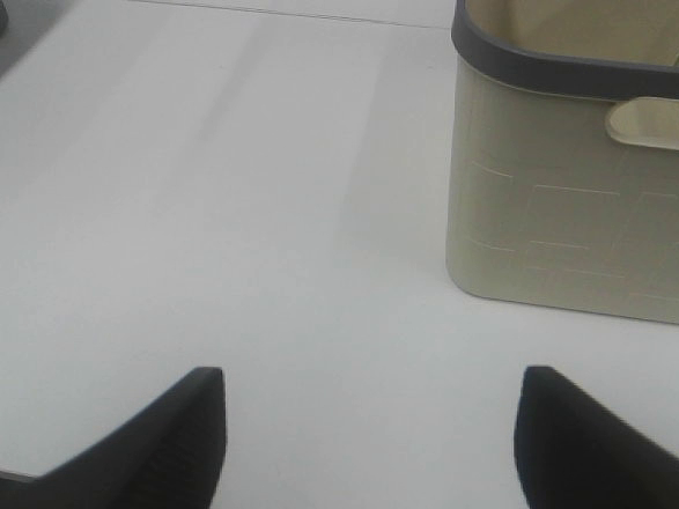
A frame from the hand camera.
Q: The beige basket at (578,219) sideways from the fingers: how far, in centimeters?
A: 12.8 cm to the right
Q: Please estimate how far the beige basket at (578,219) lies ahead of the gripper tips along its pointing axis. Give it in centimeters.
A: 22.5 cm
